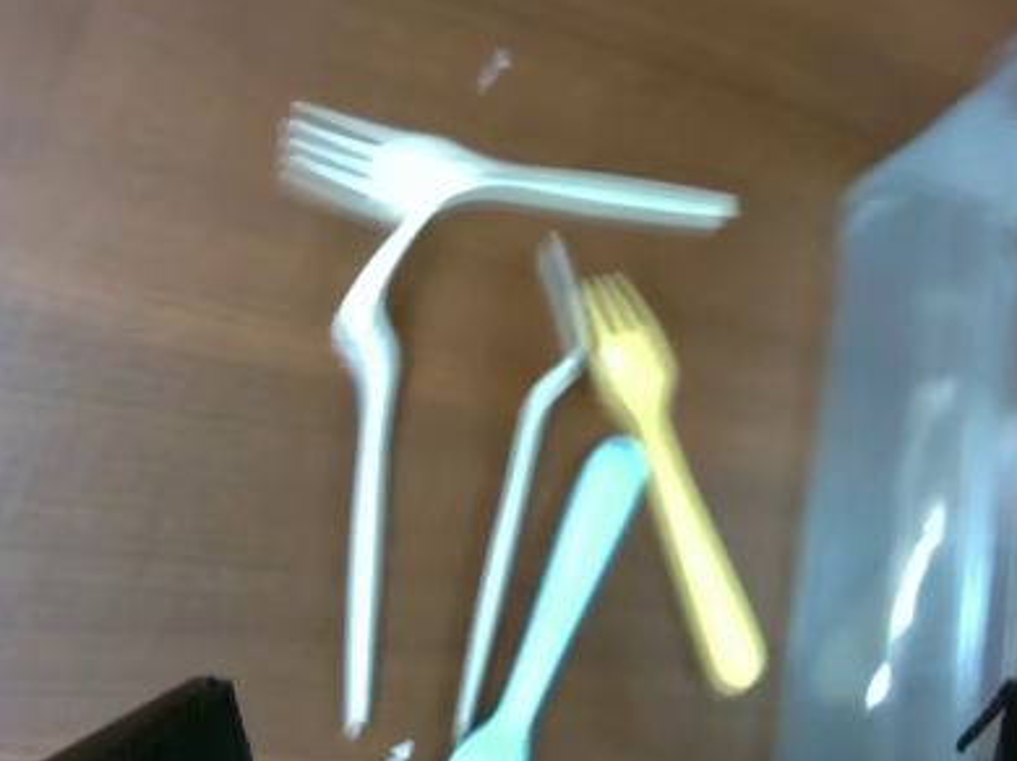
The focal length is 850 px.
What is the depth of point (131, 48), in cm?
26.5
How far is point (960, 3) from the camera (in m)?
0.402
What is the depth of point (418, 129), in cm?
29.6
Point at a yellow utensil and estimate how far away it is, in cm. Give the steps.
Location: (632, 363)
Endpoints: (599, 277), (753, 684)
Size in pixels = √((753 - 599)² + (684 - 277)²) = 435 px
Real size ≈ 16.1 cm
Distance = focal length × real size / size in pixels = 850 × 16.1 / 435 = 31.5 cm
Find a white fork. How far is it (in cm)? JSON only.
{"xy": [389, 173], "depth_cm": 28.9}
